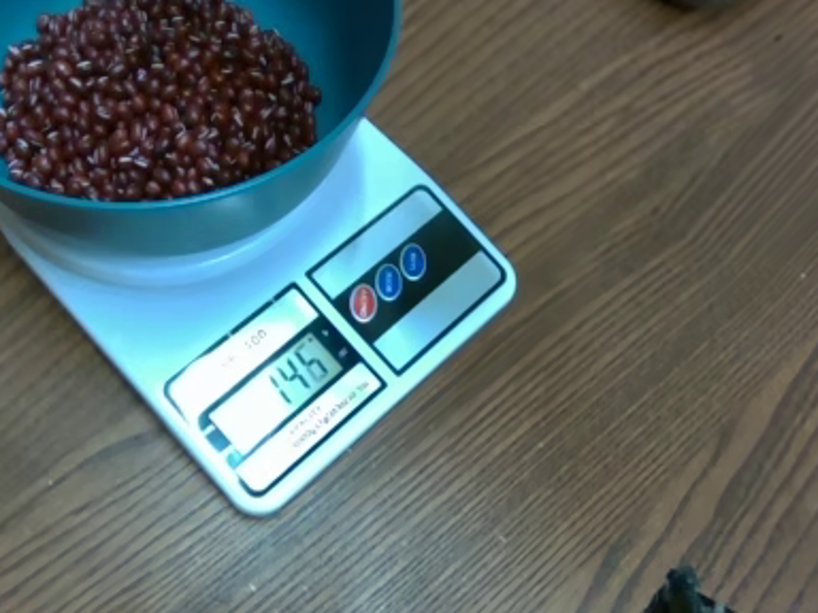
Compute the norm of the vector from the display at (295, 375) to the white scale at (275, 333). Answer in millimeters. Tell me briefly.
From the display at (295, 375) to the white scale at (275, 333) it is 19 millimeters.
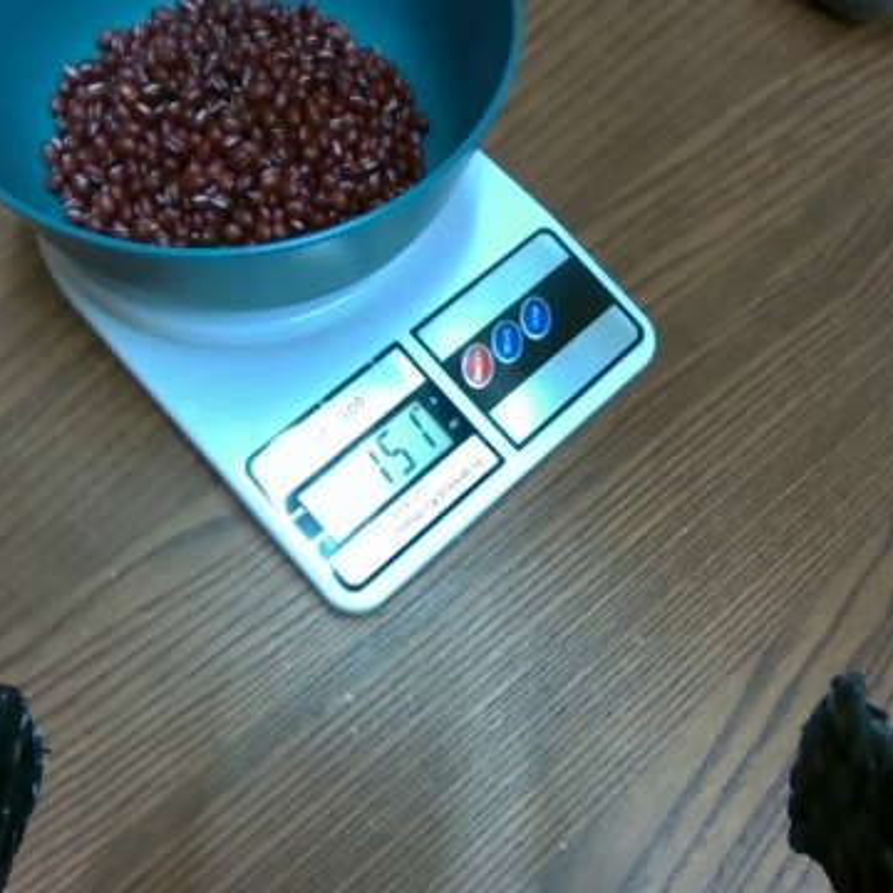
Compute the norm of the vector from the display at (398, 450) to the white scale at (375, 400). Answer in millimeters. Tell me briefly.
From the display at (398, 450) to the white scale at (375, 400) it is 19 millimeters.
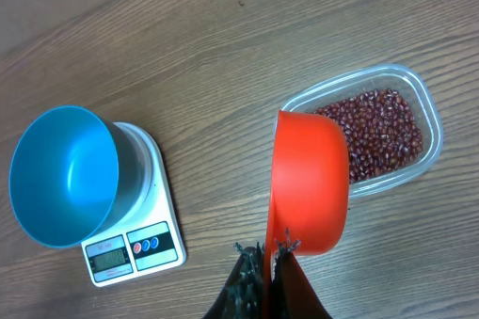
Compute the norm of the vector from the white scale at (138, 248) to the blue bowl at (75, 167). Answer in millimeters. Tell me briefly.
From the white scale at (138, 248) to the blue bowl at (75, 167) it is 145 millimeters.
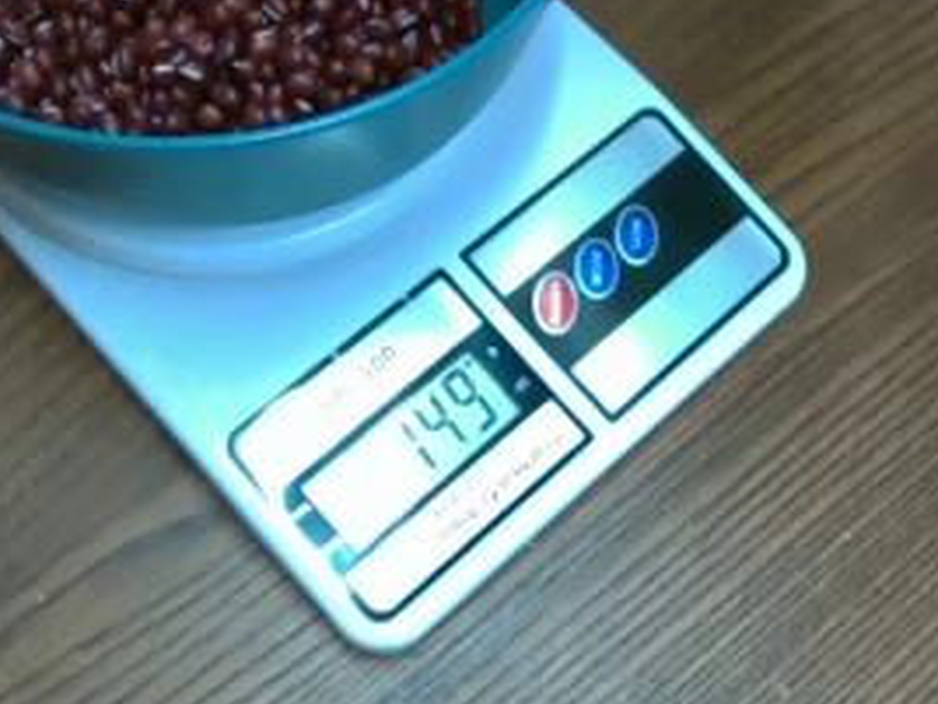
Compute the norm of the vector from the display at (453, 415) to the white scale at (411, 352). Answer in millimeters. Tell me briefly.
From the display at (453, 415) to the white scale at (411, 352) it is 18 millimeters.
